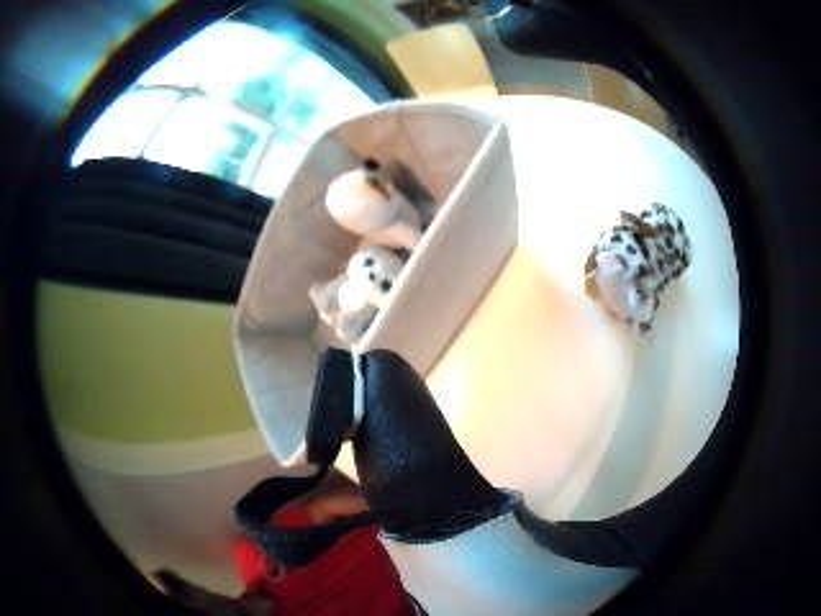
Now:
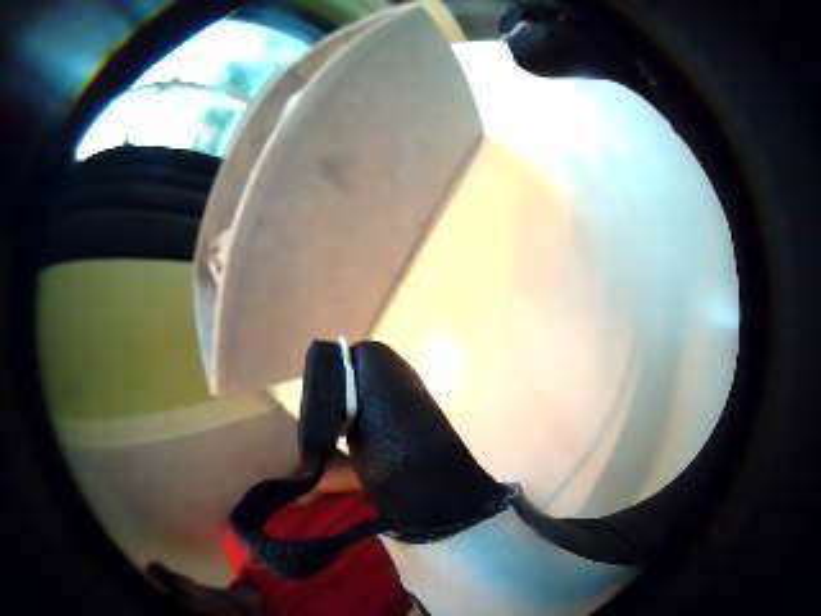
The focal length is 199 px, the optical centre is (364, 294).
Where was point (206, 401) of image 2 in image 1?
[232, 439]
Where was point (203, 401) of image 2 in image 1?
[230, 438]
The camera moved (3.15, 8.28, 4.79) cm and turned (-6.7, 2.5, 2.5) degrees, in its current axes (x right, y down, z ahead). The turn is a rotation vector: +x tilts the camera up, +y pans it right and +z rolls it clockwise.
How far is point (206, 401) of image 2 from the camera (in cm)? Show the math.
In image 1: (232, 439)
Lens distortion: too large to triangulate
Depth ≈ 33.1 cm
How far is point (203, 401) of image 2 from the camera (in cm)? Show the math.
In image 1: (230, 438)
Lens distortion: too large to triangulate
Depth ≈ 32.9 cm
